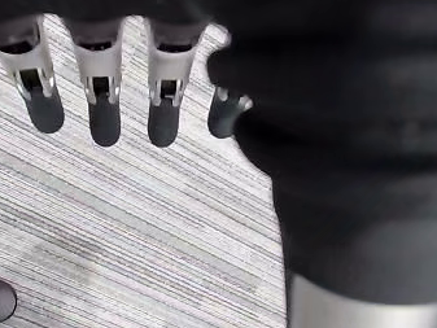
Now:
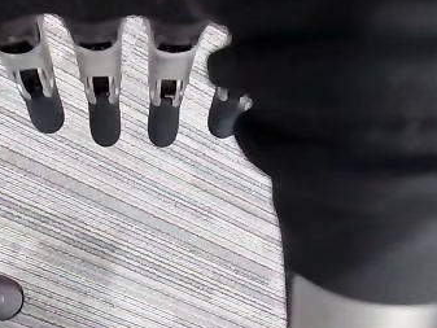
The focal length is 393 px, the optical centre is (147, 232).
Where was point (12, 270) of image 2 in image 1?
[5, 273]
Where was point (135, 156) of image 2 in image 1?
[130, 163]
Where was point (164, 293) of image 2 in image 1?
[154, 298]
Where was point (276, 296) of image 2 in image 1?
[262, 303]
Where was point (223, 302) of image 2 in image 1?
[212, 308]
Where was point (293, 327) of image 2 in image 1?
on the gripper
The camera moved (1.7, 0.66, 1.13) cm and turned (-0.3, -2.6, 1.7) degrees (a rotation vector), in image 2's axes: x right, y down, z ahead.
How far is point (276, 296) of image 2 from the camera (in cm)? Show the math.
Same point in image 1: (262, 303)
Lens distortion: small
Corrected for the turn = (262, 303) rotated by (0.3, 2.6, -1.7) degrees = (284, 298)
Shift in x = 284 - 276 = 8 px, too small to triangulate
Depth: about 63.7 cm
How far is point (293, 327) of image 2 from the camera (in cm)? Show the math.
Same point in image 1: it moves with the camera, so can't triangulate
Depth: about 7.6 cm
